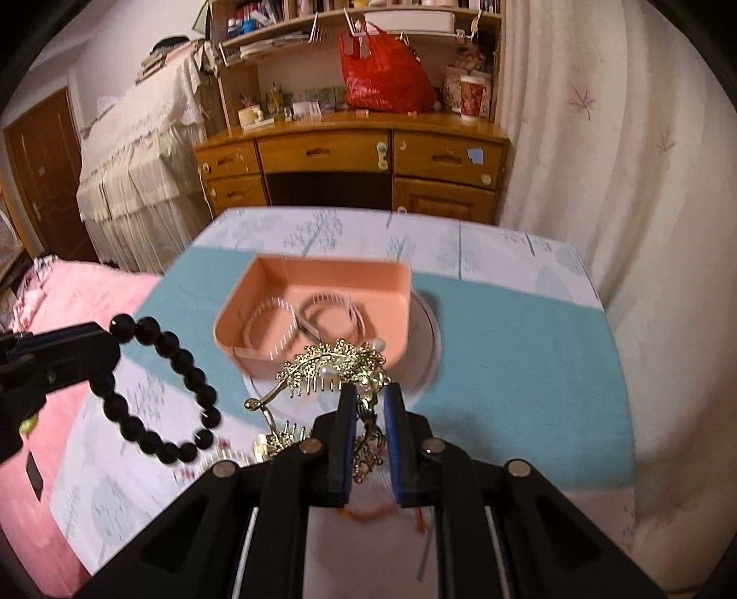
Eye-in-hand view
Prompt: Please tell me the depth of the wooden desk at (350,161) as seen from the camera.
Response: 32.4 in

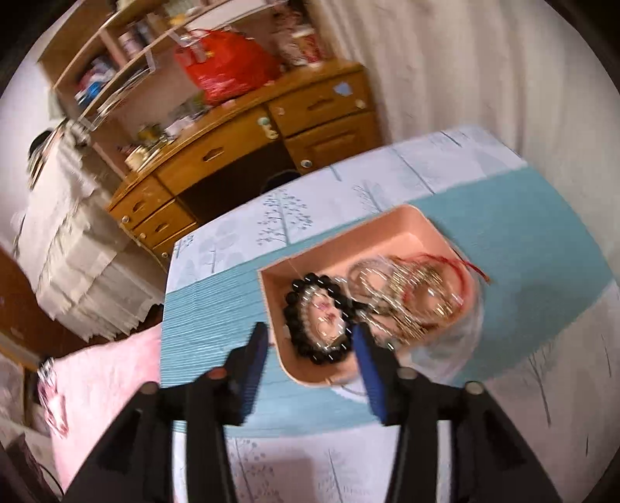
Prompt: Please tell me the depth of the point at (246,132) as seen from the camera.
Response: 27.5 in

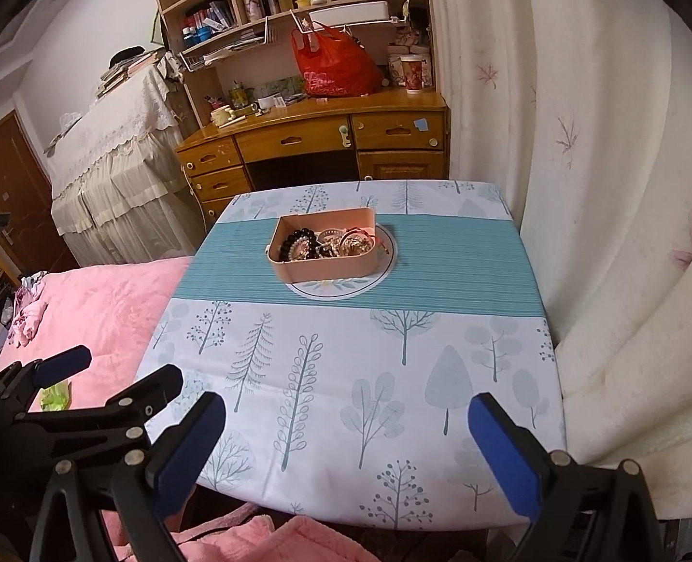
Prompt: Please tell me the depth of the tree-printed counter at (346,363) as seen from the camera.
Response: 14.8 in

